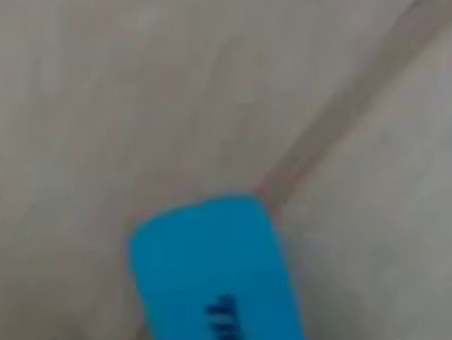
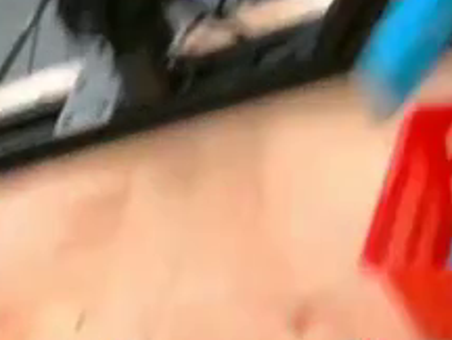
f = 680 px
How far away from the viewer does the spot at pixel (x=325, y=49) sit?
48.6 centimeters.
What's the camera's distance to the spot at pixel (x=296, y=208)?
40.1 centimeters.
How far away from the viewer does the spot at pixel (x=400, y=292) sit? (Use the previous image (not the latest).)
12.1 centimeters.
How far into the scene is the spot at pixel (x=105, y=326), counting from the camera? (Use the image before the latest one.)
11.4 centimeters.
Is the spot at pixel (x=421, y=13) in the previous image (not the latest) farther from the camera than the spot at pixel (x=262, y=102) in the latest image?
No.
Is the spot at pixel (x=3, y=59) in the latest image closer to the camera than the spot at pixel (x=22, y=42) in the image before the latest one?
No.
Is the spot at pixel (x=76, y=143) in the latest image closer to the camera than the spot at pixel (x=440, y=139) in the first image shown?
No.
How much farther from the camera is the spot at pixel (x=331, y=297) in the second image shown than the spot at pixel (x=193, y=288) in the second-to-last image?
23.1 centimeters.
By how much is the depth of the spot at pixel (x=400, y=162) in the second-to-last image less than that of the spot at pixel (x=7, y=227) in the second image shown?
37.3 centimeters.
